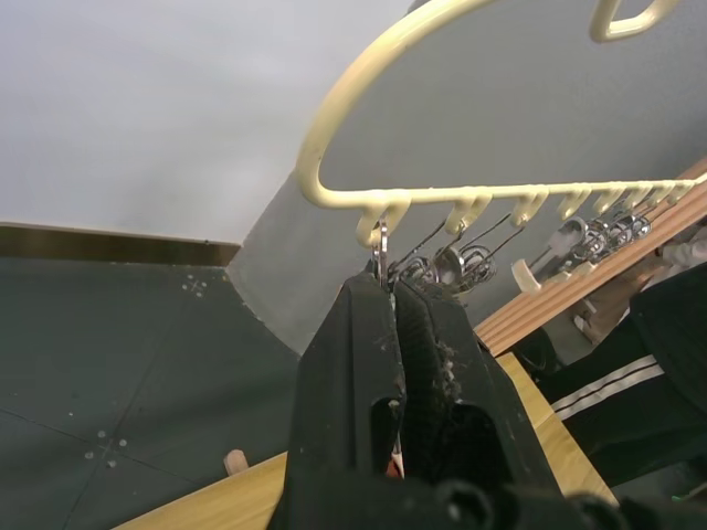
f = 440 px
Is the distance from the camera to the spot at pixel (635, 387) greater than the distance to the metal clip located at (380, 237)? Yes
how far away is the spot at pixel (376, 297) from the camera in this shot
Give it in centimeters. Its depth is about 7.9 centimeters.
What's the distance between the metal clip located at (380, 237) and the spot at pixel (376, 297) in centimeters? 3.4 centimeters or so.
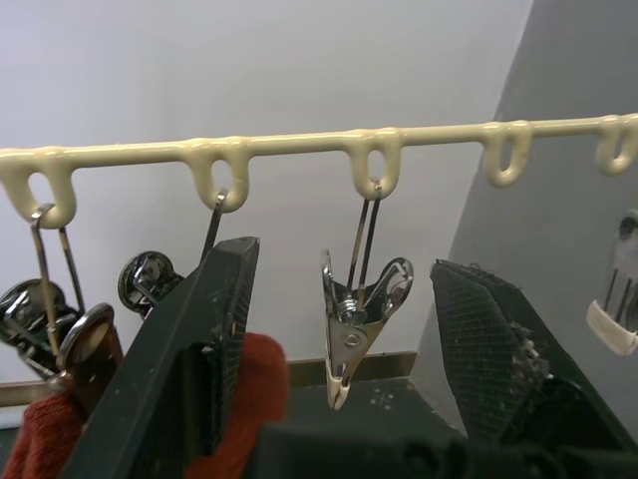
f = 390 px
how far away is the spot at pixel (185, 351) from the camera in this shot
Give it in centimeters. Its depth is about 6.3 centimeters.
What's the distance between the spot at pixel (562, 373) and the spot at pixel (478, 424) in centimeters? 2.2 centimeters or so.
